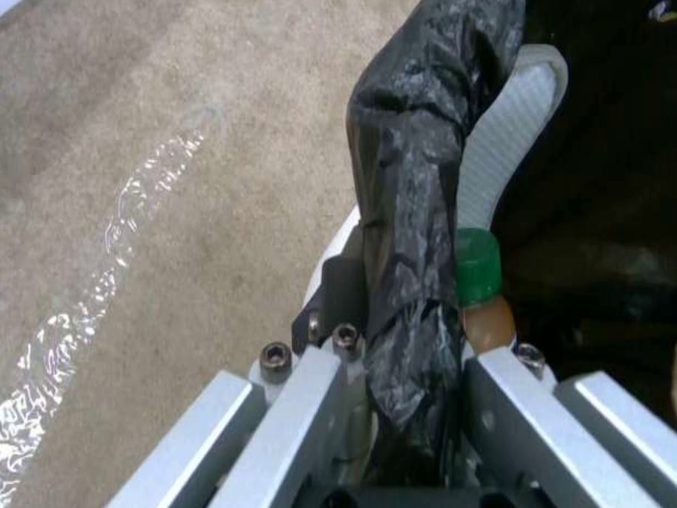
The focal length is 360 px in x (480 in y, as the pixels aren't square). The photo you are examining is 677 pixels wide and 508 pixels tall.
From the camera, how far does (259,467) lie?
0.212 feet

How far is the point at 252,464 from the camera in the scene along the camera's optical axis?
6.5cm

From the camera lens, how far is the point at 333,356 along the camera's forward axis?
0.090 m

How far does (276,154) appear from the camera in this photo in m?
0.536

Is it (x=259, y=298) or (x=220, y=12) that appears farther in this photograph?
(x=220, y=12)

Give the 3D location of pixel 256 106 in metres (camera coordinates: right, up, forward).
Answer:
(-0.126, 0.170, 0.554)

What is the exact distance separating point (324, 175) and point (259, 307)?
0.648ft

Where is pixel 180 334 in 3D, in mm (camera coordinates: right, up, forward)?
(-177, -67, 403)

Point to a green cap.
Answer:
(478, 267)

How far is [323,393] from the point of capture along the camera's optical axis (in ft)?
0.262

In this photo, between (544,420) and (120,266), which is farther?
(120,266)

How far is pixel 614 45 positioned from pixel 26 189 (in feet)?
1.716

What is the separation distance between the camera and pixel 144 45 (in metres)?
0.514

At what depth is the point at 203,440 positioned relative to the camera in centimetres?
7.1

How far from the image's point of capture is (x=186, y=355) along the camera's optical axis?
0.398 meters

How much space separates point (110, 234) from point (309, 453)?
1.392ft

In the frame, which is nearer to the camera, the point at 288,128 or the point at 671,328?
the point at 671,328

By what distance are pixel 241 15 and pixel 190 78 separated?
0.151 metres

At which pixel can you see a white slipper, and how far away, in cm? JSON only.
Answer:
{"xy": [508, 149], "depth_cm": 17.5}
